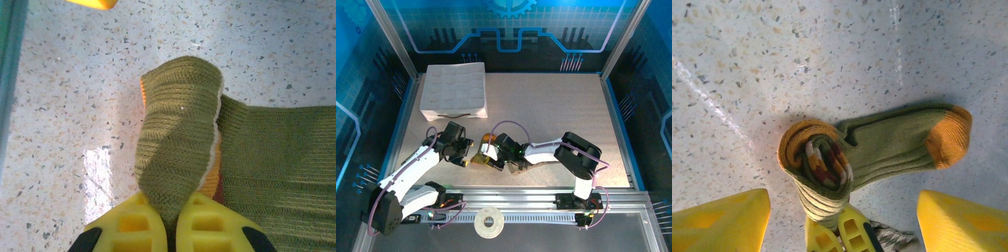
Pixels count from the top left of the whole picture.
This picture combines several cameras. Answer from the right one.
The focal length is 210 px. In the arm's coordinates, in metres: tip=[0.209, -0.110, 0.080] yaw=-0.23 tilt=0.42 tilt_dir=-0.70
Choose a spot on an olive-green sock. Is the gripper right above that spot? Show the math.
Olive-green sock: at (892, 144)
Going straight down, the gripper lands at: (808, 123)
Gap right in the image ≈ 0.074 m
Gap up in the image ≈ -0.045 m
Image right, in the arm's axes = (cos(yaw), sin(yaw)) = (cos(-0.23), sin(-0.23)) = (0.974, -0.228)
Image up, in the arm's axes = (-sin(yaw), cos(yaw)) = (0.228, 0.974)
Move = gap right × image right + gap up × image up = 0.074 × (0.974, -0.228) + (-0.045) × (0.228, 0.974) = (0.062, -0.061) m
New position = tip + move = (0.209, -0.110) + (0.062, -0.061) = (0.271, -0.171) m
Length of the move = √(0.062² + (-0.061)²) = 0.087 m
Lined up (within 0.02 m)? 0.087 ≥ 0.02, so no
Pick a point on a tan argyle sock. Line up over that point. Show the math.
Tan argyle sock: at (895, 239)
Going straight down, the gripper lands at: (808, 123)
Gap right in the image ≈ 0.118 m
Gap up in the image ≈ -0.271 m
Image right, in the arm's axes = (cos(yaw), sin(yaw)) = (cos(-0.23), sin(-0.23)) = (0.974, -0.228)
Image up, in the arm's axes = (-sin(yaw), cos(yaw)) = (0.228, 0.974)
Move = gap right × image right + gap up × image up = 0.118 × (0.974, -0.228) + (-0.271) × (0.228, 0.974) = (0.053, -0.291) m
New position = tip + move = (0.209, -0.110) + (0.053, -0.291) = (0.262, -0.401) m
Length of the move = √(0.053² + (-0.291)²) = 0.296 m
Lined up already (within 0.02 m)? 0.296 ≥ 0.02, so no
